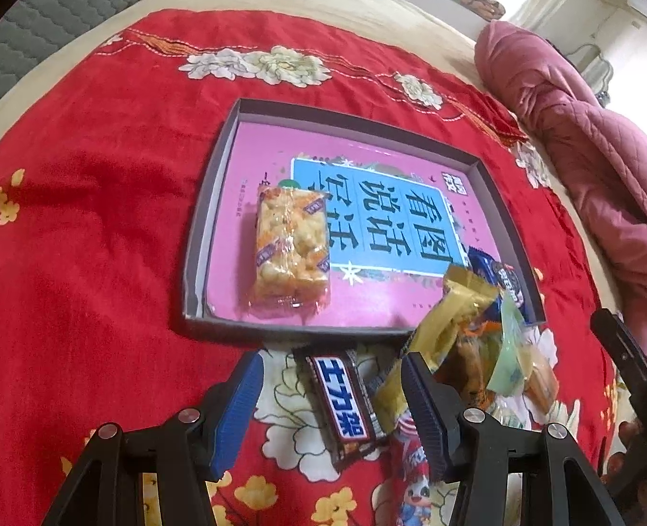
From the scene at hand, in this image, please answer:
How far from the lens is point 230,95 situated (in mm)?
290

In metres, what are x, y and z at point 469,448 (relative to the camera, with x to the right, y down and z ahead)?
(0.038, 0.048, 0.059)

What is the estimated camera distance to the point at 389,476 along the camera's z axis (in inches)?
6.04

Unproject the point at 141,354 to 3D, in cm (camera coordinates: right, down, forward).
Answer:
(-10.6, 5.1, 14.1)

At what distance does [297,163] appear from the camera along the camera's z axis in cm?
26.3

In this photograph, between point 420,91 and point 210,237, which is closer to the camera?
point 210,237

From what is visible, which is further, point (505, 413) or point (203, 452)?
point (505, 413)

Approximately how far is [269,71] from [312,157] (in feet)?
0.581

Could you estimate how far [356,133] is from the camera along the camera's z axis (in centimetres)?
30.0

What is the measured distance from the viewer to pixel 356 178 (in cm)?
27.5

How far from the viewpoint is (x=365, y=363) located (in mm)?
187

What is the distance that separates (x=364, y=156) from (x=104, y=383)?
0.302 m

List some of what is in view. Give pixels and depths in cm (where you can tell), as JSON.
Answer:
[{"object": "chocolate bar", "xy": [341, 396], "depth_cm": 16.1}, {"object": "yellow puffed-snack pack", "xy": [291, 248], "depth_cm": 18.1}, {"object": "red cloth", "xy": [78, 202]}]

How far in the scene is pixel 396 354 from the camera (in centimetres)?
19.5

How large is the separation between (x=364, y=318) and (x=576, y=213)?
0.640m

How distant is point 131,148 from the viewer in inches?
8.00

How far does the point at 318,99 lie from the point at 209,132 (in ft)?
0.486

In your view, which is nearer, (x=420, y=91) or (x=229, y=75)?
(x=229, y=75)
